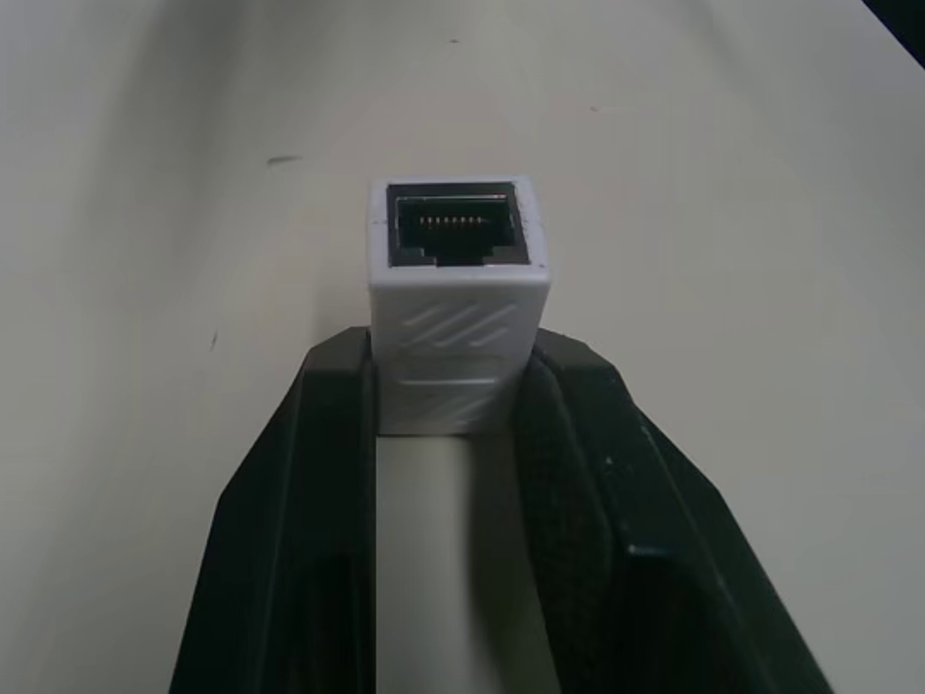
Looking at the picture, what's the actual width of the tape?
not in view

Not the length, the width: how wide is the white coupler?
roughly 20 mm

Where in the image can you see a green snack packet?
green snack packet not visible

